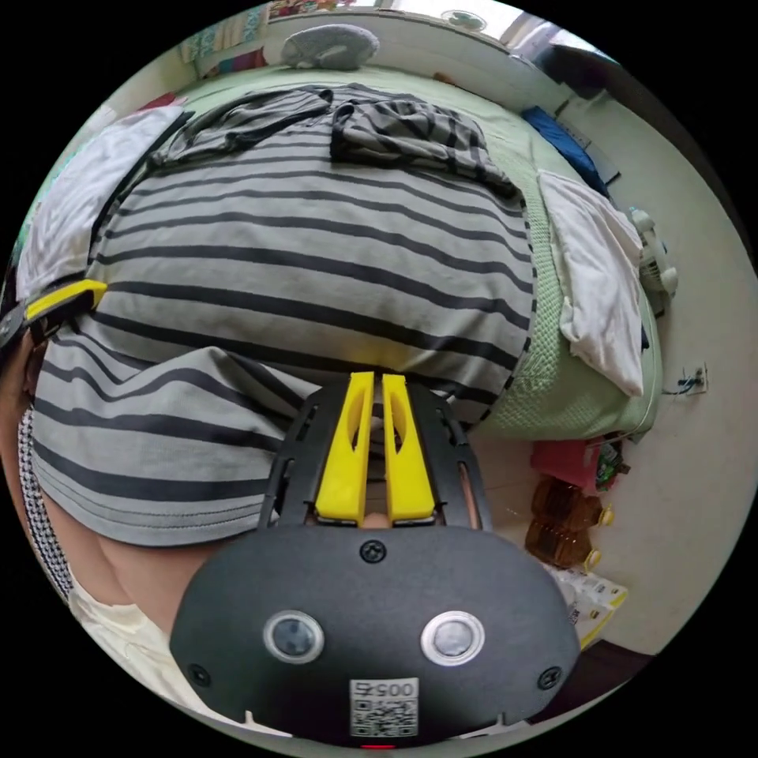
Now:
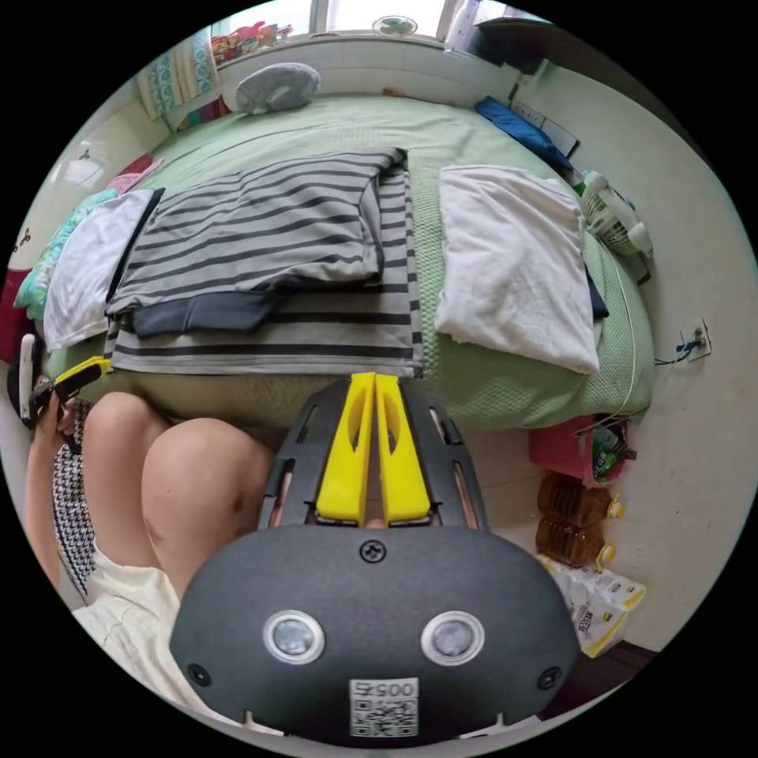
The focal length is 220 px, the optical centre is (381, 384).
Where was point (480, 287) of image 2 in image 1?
[602, 307]
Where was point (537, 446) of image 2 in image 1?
[539, 453]
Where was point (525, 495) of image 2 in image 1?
[522, 498]
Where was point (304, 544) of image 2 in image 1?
on the gripper
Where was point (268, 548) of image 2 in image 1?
on the gripper
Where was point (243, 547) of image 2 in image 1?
on the gripper
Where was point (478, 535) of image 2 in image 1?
on the gripper
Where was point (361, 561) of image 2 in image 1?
on the gripper
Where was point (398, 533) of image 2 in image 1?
on the gripper
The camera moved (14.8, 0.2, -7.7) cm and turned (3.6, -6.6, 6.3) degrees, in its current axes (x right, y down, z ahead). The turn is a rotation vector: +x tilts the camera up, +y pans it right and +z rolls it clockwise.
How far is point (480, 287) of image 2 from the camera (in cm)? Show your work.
Same point in image 1: (602, 307)
Lens distortion: too large to triangulate
Depth by eye: about 22.0 cm
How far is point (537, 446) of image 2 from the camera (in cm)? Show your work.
Same point in image 1: (539, 453)
Lens distortion: too large to triangulate
Depth by eye: about 73.5 cm
